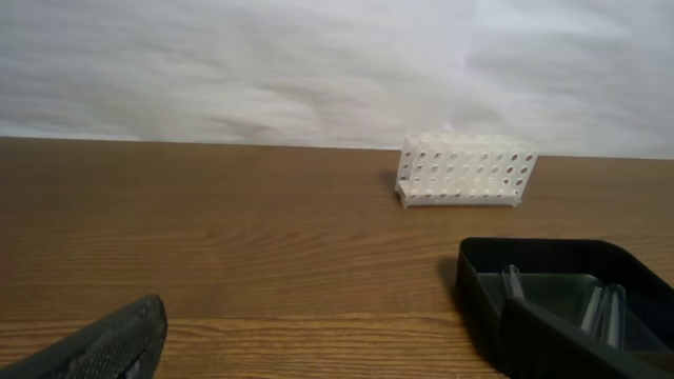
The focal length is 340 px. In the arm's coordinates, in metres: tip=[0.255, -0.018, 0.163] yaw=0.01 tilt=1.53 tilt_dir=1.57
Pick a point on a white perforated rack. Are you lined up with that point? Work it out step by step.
White perforated rack: at (461, 168)
Where the gripper would land, going straight down: below the picture
Gap right in the picture: about 0.178 m
Gap up in the picture: about 0.355 m
Picture right, in the arm's axes = (cos(yaw), sin(yaw)) = (cos(0.01), sin(0.01)) = (1.000, 0.010)
Picture up, in the arm's axes = (-sin(yaw), cos(yaw)) = (-0.010, 1.000)
Move = gap right * picture right + gap up * picture up = 0.178 * (1.000, 0.010) + 0.355 * (-0.010, 1.000) = (0.174, 0.357) m
Goal = tip + move = (0.255, -0.018) + (0.174, 0.357) = (0.429, 0.339) m
Distance to move = sqrt(0.174^2 + 0.357^2) = 0.397 m
Lined up (within 0.02 m)? 0.397 >= 0.02, so no
